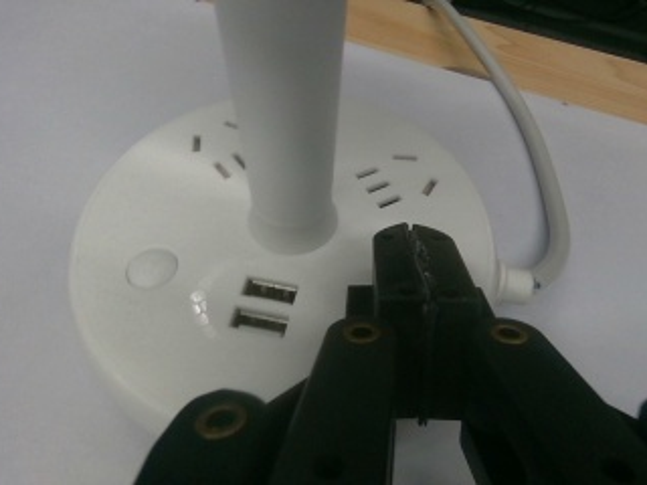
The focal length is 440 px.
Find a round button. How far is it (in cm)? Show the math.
Position in the image: (152, 269)
Opposite edges: (128, 268), (176, 268)
Size in the image = 176 - 128 = 48 px
Real size ≈ 1.2 cm
Distance from the camera = focal length * real size / size in the image = 440 * 1.2 / 48 = 11.0 cm
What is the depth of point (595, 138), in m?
0.203
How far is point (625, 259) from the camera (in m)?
0.164
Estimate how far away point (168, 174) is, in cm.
12.8
